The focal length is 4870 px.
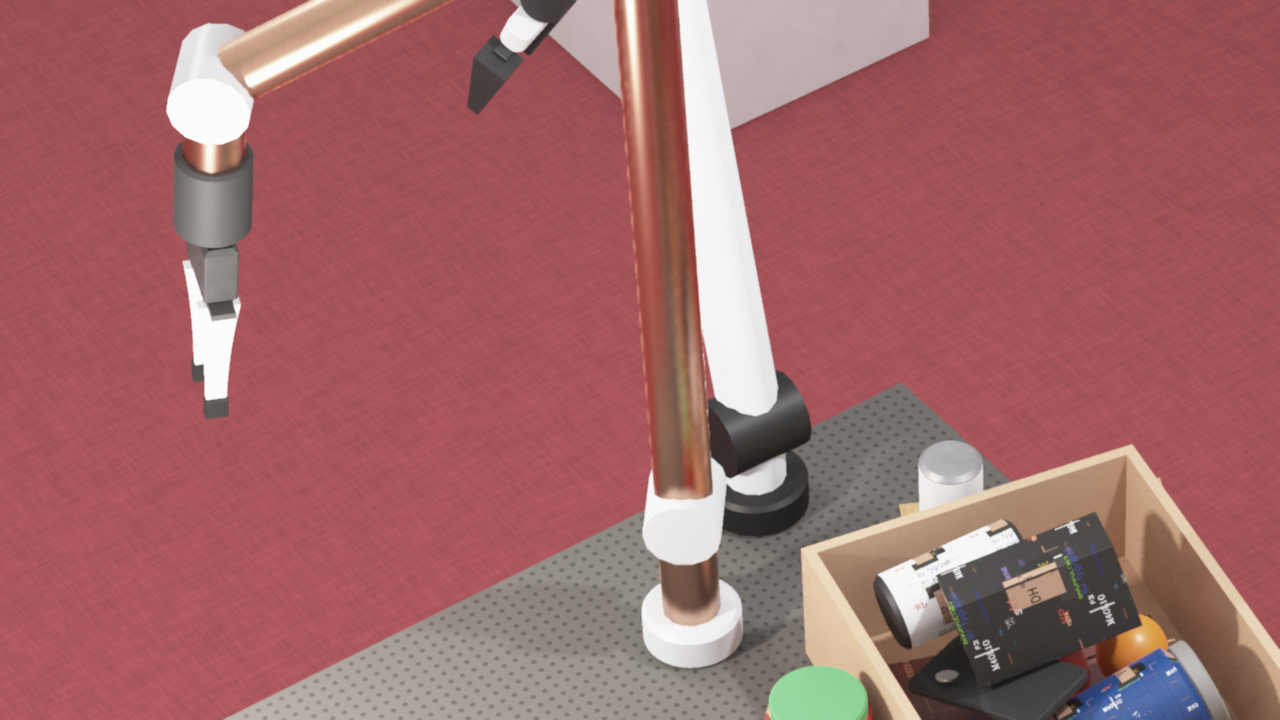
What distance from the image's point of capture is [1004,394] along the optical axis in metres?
5.578

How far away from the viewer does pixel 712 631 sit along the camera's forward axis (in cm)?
404.8

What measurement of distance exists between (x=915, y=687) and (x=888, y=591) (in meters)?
0.083

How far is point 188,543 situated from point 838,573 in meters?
1.601

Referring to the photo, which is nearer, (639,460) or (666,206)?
(666,206)

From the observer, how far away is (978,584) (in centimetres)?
388.4

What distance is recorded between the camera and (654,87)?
3.678 metres

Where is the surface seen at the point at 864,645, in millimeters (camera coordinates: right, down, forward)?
(180, 229, 3903)

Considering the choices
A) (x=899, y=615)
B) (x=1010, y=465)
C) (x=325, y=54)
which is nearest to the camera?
(x=325, y=54)

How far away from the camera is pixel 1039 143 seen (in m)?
5.915

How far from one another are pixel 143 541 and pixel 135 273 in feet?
1.541

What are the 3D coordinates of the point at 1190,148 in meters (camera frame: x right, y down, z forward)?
(0.666, -0.256, 5.892)

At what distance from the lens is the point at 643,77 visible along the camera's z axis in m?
3.672

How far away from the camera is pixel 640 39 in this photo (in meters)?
3.648

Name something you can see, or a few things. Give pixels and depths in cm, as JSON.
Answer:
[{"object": "box", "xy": [1039, 600], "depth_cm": 387.1}]

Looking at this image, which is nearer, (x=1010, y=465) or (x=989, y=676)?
(x=989, y=676)

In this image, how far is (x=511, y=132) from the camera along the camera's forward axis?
19.643 ft

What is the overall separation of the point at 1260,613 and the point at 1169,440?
293 millimetres
